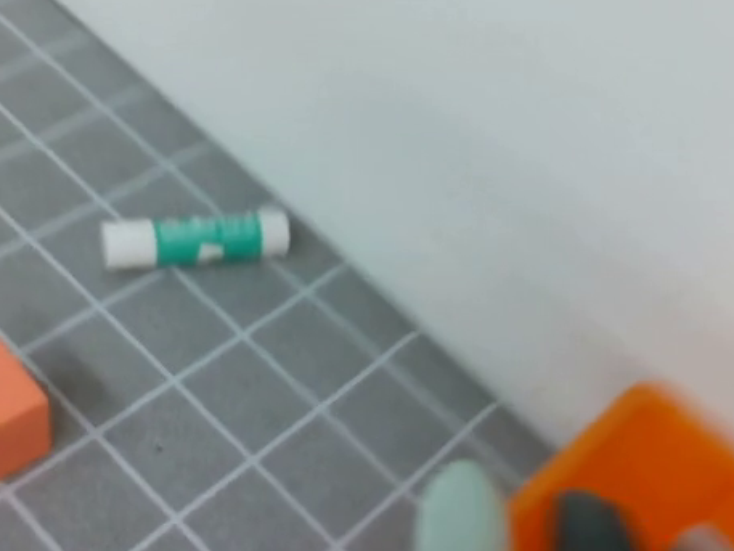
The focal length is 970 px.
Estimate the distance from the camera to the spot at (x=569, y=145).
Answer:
approx. 348mm
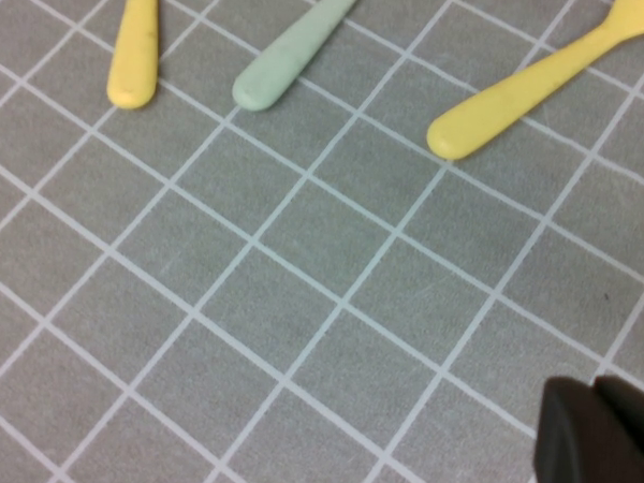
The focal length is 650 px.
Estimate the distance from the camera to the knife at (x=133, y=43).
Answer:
approx. 305mm
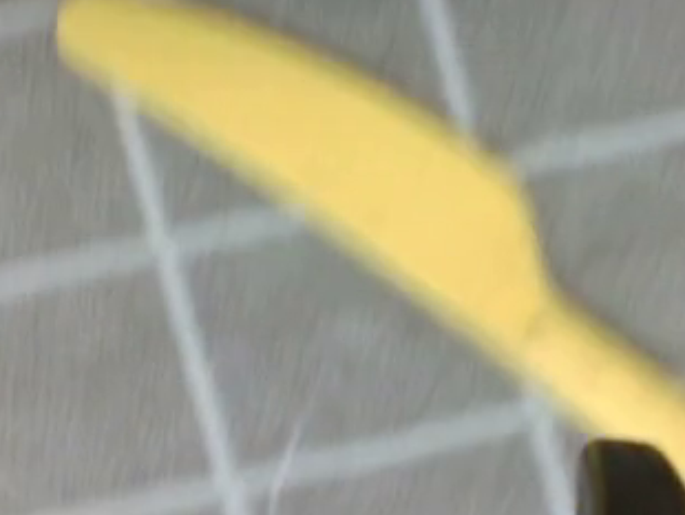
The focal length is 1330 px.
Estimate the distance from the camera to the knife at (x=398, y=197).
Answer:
approx. 206mm
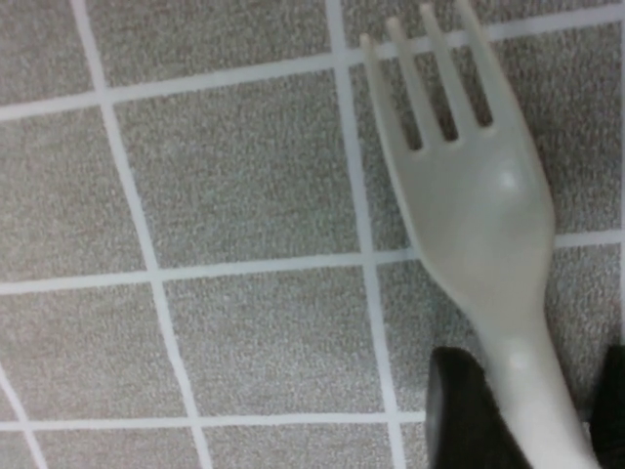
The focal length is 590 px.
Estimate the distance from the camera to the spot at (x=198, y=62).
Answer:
approx. 119mm
